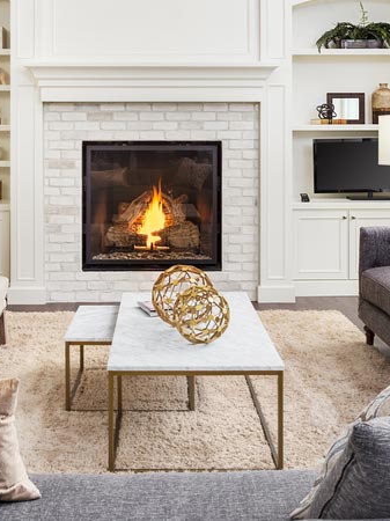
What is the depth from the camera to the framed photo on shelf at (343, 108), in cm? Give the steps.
Edge pixels: (326, 100), (365, 100)
Real size parallel to the image plane ≈ 31.1 cm
Apparent size = 365 - 326 = 39 px
Focal length ≈ 900 px
Depth = focal length · real size / apparent size = 900 · 31.1 / 39 = 717.7 cm
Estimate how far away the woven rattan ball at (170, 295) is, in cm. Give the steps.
Edge pixels: (202, 270), (157, 315)
Real size parallel to the image plane ≈ 26.4 cm
Apparent size = √((202 - 157)² + (315 - 270)²) = 64 px
Depth = focal length · real size / apparent size = 900 · 26.4 / 64 = 371.2 cm
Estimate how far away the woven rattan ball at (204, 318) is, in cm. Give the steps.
Edge pixels: (200, 285), (200, 344)
Real size parallel to the image plane ≈ 22.5 cm
Apparent size = 344 - 285 = 59 px
Depth = focal length · real size / apparent size = 900 · 22.5 / 59 = 343.2 cm
